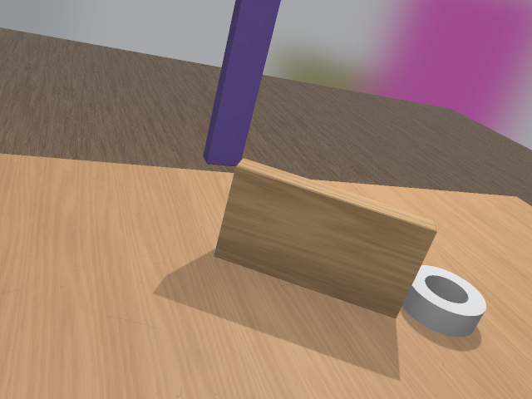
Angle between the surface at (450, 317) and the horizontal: 90°
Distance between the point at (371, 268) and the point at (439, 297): 6 cm
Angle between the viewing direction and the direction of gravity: 65°
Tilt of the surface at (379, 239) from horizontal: 90°
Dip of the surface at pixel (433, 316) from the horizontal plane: 90°
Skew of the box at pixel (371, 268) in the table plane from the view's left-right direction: 12°
